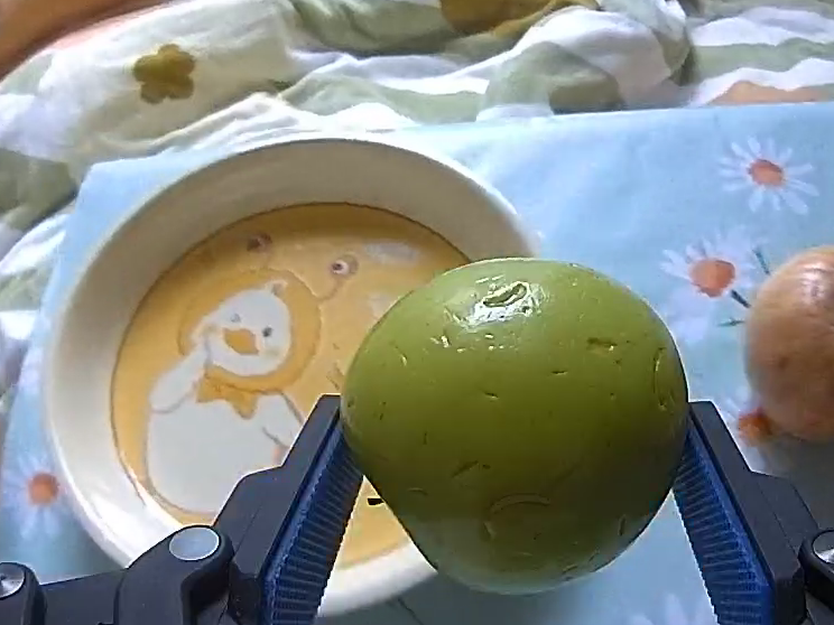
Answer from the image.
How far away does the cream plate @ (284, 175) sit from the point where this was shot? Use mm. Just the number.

294

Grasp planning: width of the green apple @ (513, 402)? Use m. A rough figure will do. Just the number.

0.05

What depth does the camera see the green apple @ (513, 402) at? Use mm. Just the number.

89

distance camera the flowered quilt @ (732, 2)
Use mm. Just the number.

796

